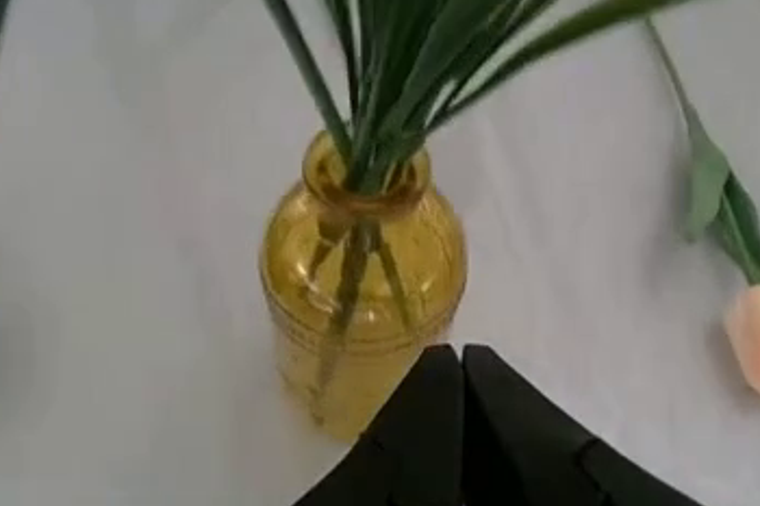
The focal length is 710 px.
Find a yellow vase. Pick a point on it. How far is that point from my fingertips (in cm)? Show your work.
Where the fingertips would meet: pixel (461, 380), depth ≈ 10.9 cm
Yellow vase: pixel (365, 289), depth ≈ 19.6 cm
Ahead = object depth − fingertip depth = 19.6 − 10.9 = 8.7 cm
Right of the fingertips ≈ -1.8 cm
Down from the fingertips ≈ -1.0 cm
Straight-line distance = √(ahead² + right² + down²) = √(8.7² + (-1.8)² + (-1.0)²) = 8.9 cm
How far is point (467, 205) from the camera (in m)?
0.338
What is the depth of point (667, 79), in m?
0.393
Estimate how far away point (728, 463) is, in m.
0.273
